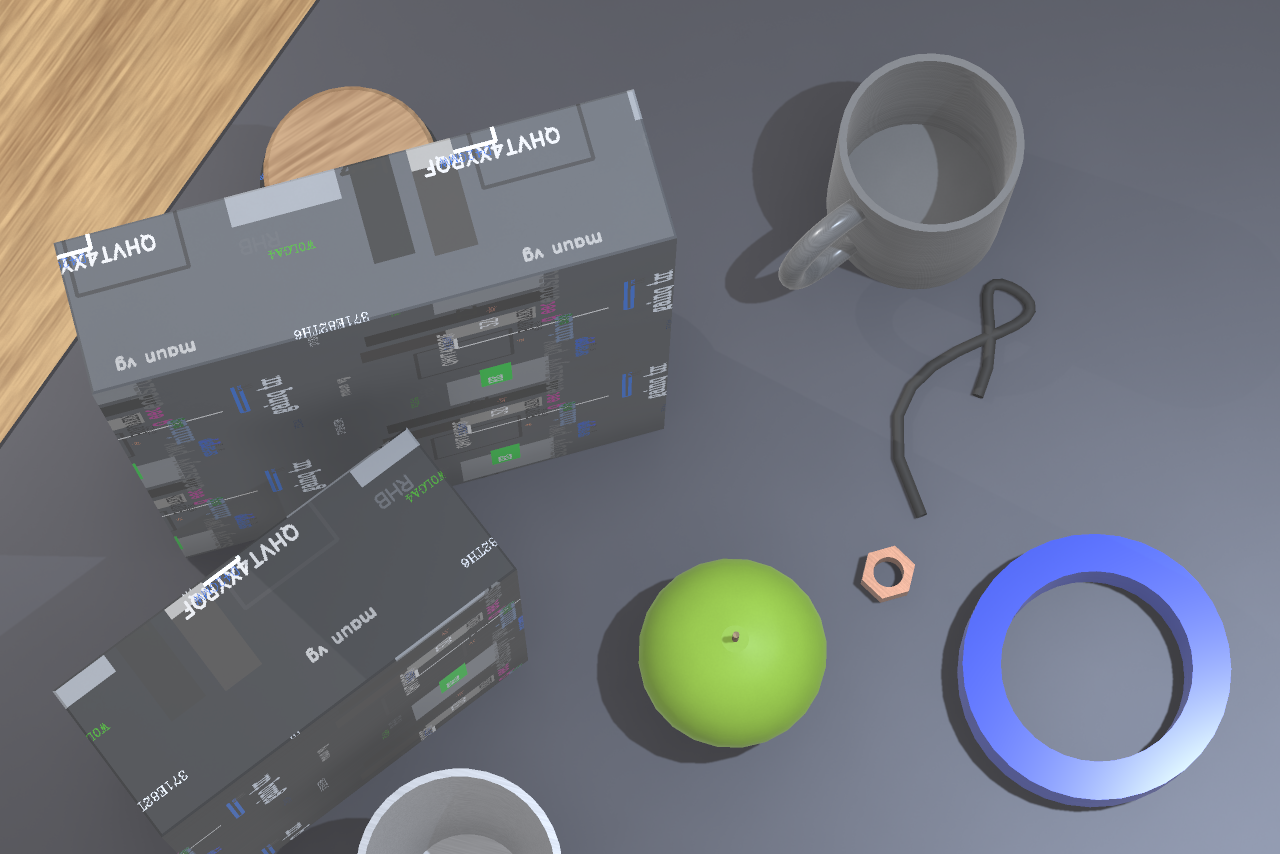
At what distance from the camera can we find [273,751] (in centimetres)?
136.1

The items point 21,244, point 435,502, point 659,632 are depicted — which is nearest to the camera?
point 435,502

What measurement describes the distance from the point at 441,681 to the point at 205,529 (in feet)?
0.423

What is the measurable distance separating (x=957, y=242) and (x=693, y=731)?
0.715 feet

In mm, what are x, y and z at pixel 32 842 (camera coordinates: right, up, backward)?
(-241, -165, -1558)

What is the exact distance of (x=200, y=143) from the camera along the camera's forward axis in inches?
98.19

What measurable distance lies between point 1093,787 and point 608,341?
283 mm

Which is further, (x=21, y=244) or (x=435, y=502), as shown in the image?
(x=21, y=244)

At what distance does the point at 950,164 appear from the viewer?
1617 millimetres

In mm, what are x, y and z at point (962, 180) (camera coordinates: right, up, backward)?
(133, 101, -1616)

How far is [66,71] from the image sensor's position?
2.503m

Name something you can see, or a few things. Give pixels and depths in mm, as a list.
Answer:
- box (384, 318): 1302 mm

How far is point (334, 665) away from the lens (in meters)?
1.367

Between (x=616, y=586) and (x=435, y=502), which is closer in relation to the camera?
(x=435, y=502)

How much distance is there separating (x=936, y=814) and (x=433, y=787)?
21.3 cm

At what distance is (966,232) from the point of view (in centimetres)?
153.4

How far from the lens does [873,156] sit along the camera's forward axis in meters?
1.618

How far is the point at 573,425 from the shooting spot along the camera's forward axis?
1542 millimetres
